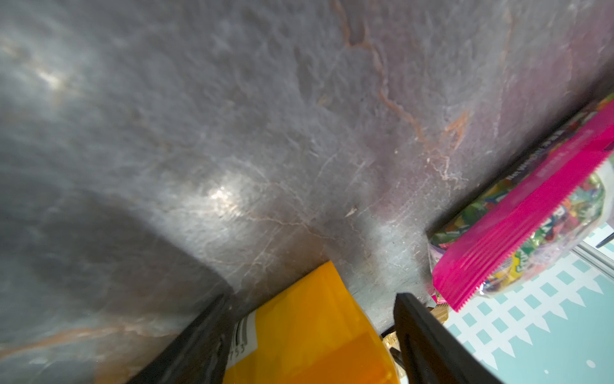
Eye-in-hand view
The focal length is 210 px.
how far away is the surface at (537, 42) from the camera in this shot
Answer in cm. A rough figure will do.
The estimated depth of the surface at (537, 42) from the camera is 9 cm.
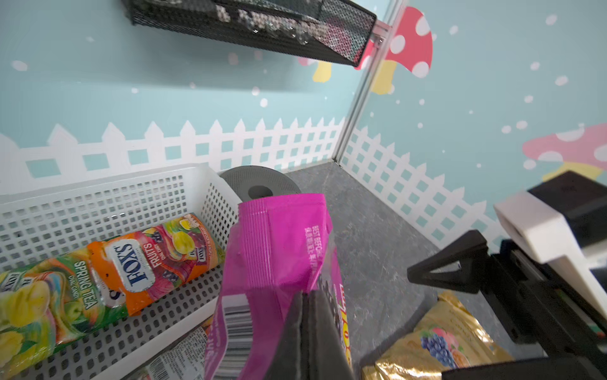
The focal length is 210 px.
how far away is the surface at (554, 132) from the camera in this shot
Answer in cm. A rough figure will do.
The estimated depth of the surface at (554, 132) from the camera is 47 cm.
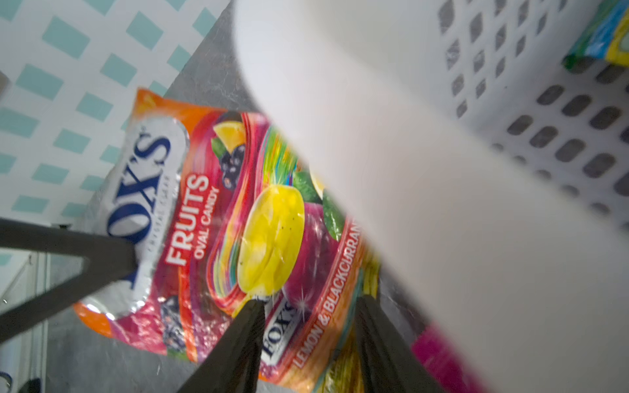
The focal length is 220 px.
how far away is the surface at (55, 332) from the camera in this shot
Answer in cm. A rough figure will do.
The estimated depth of the surface at (55, 332) from the camera is 27 cm.
